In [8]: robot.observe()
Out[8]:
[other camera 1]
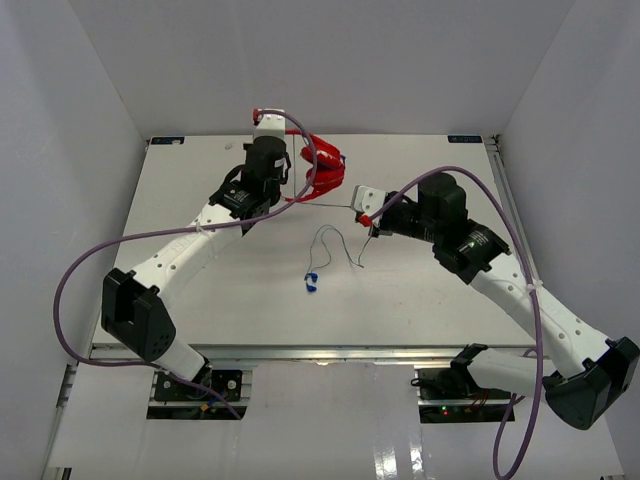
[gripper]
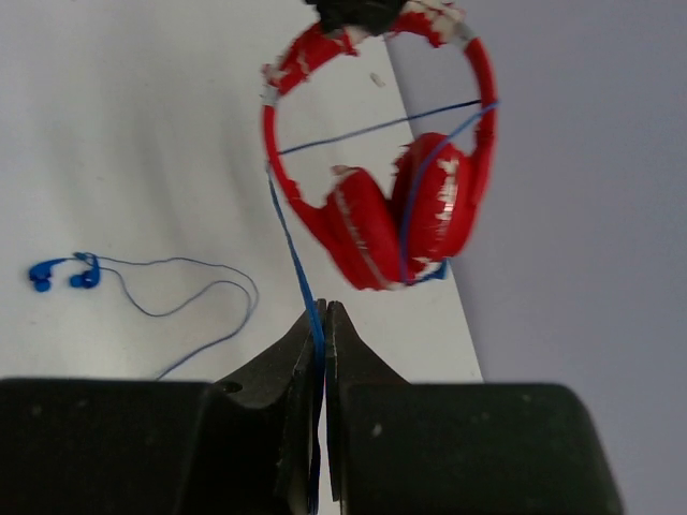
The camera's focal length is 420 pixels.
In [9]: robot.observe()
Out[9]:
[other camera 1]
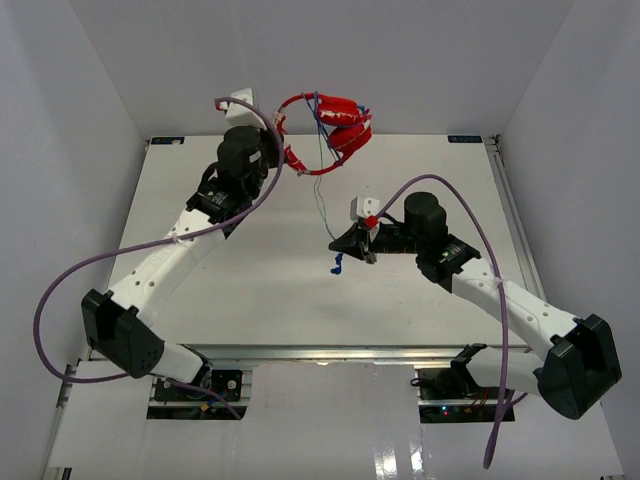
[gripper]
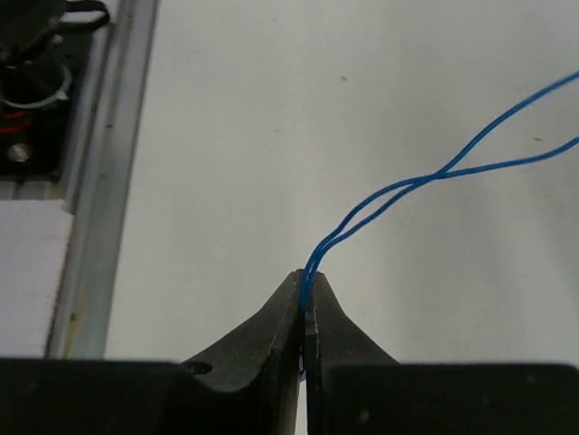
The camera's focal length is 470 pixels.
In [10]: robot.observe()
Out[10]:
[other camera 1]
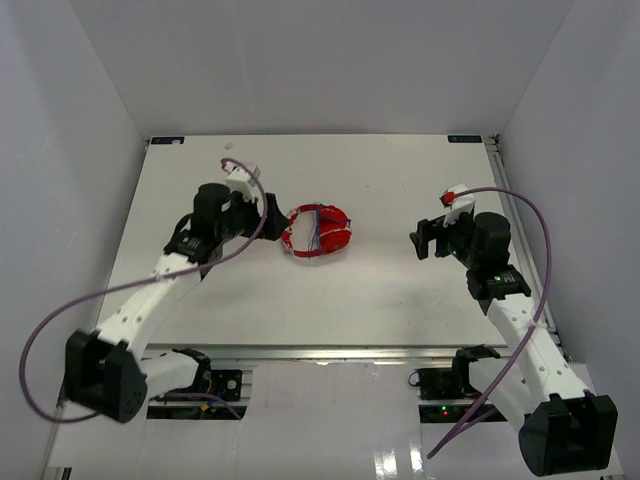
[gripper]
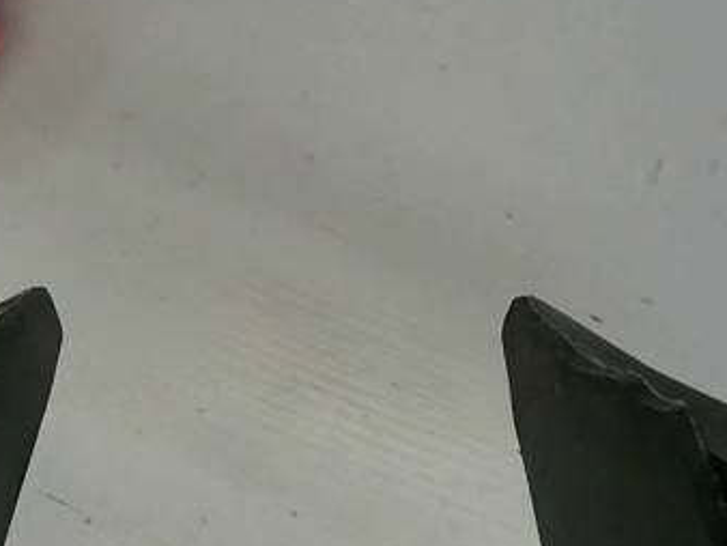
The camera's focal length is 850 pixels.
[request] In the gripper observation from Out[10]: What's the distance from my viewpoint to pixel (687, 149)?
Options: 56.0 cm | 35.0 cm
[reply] 35.0 cm
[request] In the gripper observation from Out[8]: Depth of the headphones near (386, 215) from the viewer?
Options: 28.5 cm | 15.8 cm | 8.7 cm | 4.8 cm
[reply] 28.5 cm
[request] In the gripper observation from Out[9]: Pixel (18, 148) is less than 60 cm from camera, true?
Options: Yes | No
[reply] Yes
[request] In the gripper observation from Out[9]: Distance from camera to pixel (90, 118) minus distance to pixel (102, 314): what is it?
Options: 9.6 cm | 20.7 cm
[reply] 9.6 cm
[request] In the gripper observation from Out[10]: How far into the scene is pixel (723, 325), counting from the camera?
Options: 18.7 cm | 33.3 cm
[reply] 33.3 cm
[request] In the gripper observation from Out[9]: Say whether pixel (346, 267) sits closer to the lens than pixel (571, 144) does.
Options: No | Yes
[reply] Yes
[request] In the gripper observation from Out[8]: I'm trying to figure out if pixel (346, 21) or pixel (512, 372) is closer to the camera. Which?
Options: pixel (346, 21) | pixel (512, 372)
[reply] pixel (346, 21)
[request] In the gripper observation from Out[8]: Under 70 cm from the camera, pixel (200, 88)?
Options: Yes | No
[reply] Yes
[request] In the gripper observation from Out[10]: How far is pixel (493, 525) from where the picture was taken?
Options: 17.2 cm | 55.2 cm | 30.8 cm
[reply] 30.8 cm
